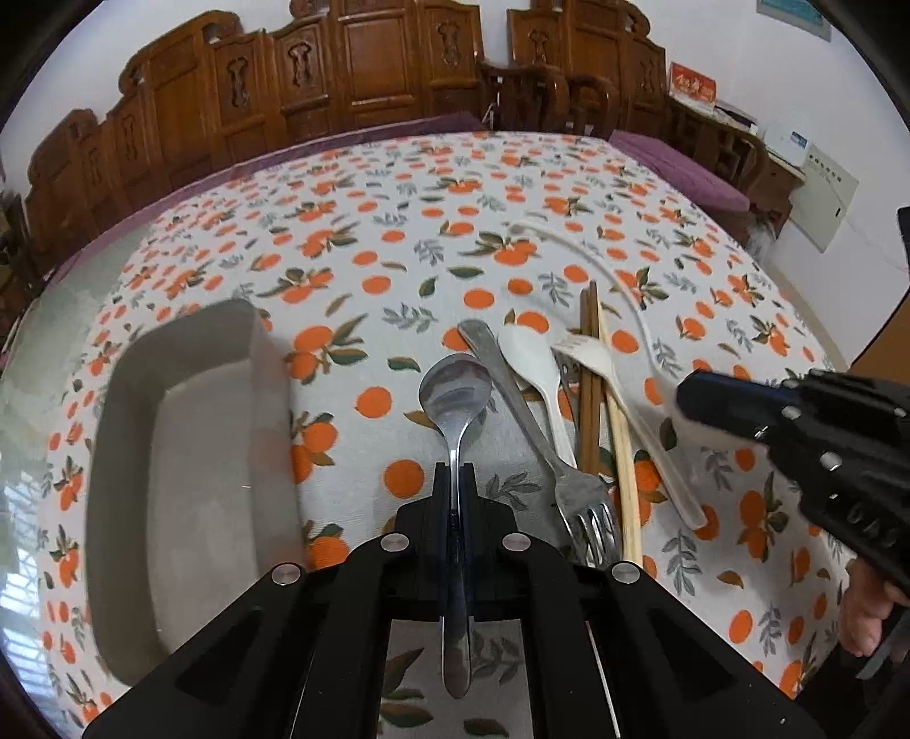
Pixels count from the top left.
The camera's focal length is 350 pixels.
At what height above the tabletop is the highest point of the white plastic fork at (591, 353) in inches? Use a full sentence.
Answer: The top of the white plastic fork at (591, 353) is 0.8 inches above the tabletop.
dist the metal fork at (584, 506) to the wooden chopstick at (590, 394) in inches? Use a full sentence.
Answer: The distance separating the metal fork at (584, 506) and the wooden chopstick at (590, 394) is roughly 2.7 inches.
